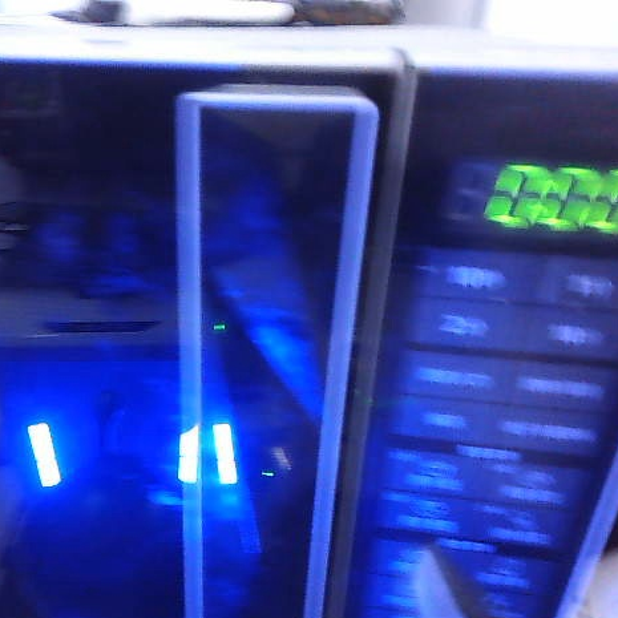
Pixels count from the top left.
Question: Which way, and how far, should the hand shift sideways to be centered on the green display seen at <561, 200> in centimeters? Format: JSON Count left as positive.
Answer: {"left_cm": -8.7}

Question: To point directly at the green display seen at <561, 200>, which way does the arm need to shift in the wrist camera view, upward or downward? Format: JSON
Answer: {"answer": "up"}

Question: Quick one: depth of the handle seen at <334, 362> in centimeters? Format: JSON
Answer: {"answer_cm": 14.1}

